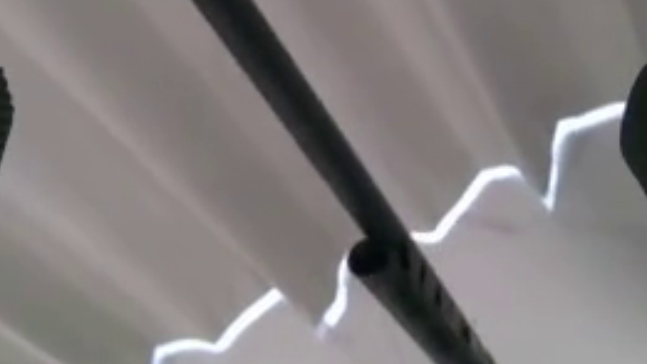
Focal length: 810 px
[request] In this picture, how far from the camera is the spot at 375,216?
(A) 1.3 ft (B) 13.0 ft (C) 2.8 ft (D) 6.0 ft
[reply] A
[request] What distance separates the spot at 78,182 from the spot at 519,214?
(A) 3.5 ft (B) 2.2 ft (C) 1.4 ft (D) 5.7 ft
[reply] B
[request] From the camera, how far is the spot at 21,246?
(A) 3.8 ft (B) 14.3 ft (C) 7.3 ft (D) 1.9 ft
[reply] A
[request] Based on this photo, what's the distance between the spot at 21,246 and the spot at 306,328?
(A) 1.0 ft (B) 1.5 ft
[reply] B
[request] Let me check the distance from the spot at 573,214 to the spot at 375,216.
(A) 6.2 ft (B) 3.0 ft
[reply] B
